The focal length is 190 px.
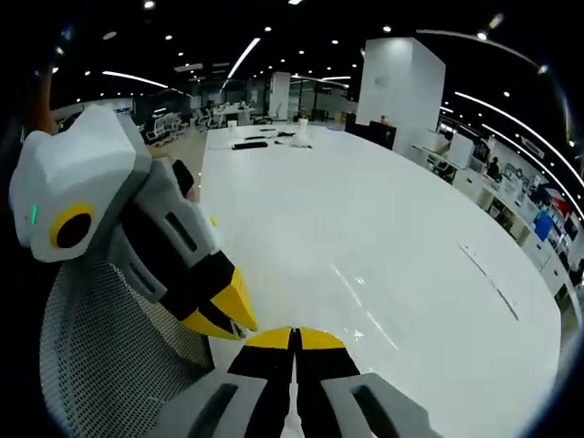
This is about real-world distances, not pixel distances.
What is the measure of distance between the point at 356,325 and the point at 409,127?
2745 millimetres

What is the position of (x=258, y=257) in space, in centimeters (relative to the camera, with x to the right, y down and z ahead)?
(-5.5, 3.8, 30.4)

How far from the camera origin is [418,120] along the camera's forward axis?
190.5 cm

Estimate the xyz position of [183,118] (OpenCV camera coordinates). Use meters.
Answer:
(-3.280, -3.480, 4.315)

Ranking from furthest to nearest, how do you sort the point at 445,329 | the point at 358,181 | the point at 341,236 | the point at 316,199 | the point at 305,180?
the point at 358,181, the point at 305,180, the point at 316,199, the point at 341,236, the point at 445,329

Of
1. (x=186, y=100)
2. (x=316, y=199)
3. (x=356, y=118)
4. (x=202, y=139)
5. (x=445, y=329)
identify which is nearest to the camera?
(x=445, y=329)

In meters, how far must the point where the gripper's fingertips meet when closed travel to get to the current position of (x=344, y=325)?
0.127

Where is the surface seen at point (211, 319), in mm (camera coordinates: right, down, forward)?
(-61, 64, 125)

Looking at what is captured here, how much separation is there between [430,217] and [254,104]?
19.659 feet

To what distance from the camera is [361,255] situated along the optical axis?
0.326 m

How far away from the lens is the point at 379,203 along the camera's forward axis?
483mm

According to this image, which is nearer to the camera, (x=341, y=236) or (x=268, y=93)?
(x=341, y=236)

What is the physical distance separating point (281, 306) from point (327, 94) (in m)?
6.247

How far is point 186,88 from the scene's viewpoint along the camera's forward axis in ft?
12.656

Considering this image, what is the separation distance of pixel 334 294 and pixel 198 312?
0.632 ft

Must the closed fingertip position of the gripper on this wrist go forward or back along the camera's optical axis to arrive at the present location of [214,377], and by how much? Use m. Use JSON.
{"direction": "back", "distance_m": 0.081}

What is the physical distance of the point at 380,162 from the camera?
0.824 meters

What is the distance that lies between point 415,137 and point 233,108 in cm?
414.0

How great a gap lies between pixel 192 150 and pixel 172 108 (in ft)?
9.240

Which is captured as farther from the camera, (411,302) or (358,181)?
(358,181)

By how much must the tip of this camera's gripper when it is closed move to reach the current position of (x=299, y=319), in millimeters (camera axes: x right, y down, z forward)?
(-3, 54, 99)

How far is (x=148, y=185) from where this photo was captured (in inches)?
3.32

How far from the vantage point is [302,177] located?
56.7 cm

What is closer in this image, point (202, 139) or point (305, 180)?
point (305, 180)

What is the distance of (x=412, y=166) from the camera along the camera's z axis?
920 millimetres

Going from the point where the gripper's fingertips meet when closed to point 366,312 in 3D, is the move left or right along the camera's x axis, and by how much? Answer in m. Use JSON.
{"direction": "right", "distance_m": 0.090}

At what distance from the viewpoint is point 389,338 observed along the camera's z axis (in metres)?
0.206
